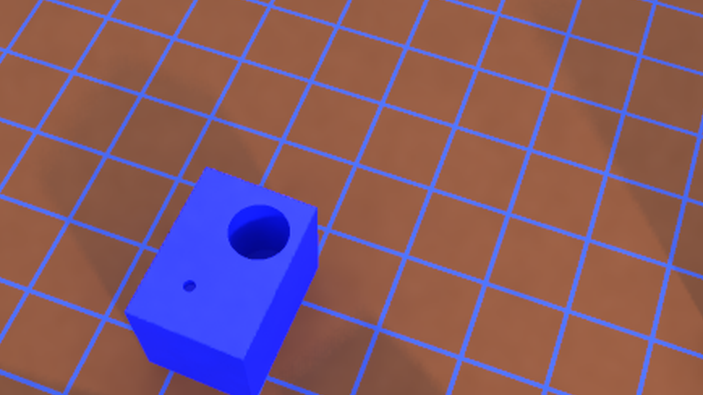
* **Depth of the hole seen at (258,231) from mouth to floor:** 4.6 centimetres
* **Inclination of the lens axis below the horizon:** 60 deg
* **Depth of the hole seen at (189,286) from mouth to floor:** 0.5 centimetres
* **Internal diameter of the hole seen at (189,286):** 0.6 centimetres
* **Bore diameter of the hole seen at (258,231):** 2.8 centimetres
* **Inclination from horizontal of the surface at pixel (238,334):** 0 deg
